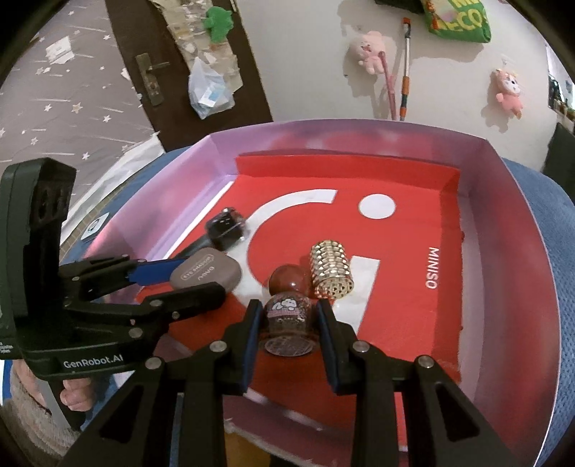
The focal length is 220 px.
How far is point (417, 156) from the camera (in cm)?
16.3
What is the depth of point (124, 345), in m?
0.07
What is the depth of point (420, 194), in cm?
17.4
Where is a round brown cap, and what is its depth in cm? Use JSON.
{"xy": [288, 282], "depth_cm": 12.3}
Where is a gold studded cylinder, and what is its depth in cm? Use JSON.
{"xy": [331, 273], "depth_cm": 12.2}
